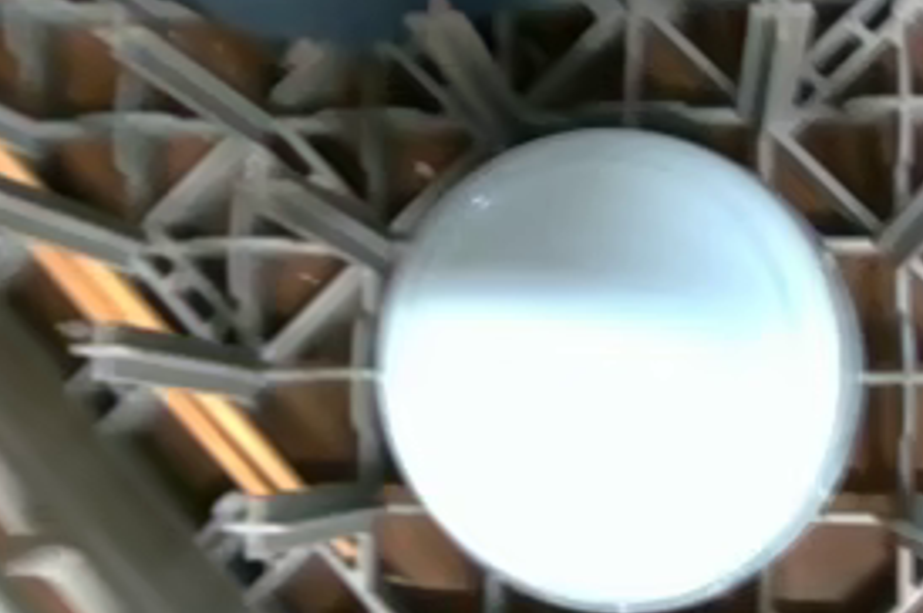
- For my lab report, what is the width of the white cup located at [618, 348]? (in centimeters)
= 10.5
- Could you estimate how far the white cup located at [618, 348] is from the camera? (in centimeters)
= 22.8
